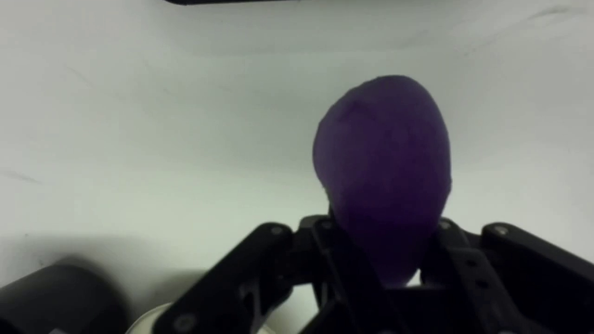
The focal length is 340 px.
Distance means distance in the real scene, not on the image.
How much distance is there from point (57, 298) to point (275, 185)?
182 millimetres

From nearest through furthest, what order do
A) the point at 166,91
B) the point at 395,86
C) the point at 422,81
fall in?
the point at 395,86
the point at 422,81
the point at 166,91

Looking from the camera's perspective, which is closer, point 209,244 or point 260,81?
point 260,81

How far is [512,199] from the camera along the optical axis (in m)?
0.250

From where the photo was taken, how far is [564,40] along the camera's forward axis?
22.6cm

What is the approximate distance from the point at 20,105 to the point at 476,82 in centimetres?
35.6

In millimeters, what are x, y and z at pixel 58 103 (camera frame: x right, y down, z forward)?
(-195, -53, 276)

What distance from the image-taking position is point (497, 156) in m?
0.245

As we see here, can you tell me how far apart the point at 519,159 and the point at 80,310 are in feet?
1.128

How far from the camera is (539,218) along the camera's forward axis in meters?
0.250

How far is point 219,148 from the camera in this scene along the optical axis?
26.6 cm

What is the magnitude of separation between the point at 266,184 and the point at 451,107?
0.483 feet

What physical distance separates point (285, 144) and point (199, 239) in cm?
10.9

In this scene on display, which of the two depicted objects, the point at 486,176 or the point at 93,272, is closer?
the point at 486,176

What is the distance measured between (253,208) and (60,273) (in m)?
0.169

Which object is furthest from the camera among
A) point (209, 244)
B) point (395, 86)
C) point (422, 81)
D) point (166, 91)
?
point (209, 244)

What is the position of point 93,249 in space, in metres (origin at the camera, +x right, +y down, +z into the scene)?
(-0.180, 0.071, 0.297)

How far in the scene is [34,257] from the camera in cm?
30.6

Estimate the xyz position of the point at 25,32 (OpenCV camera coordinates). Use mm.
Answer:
(-216, -108, 270)

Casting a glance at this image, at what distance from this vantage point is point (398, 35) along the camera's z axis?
0.236 m

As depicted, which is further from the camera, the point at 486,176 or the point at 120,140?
the point at 120,140

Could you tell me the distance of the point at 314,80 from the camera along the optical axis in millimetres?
248

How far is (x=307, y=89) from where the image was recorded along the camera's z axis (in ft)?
0.821
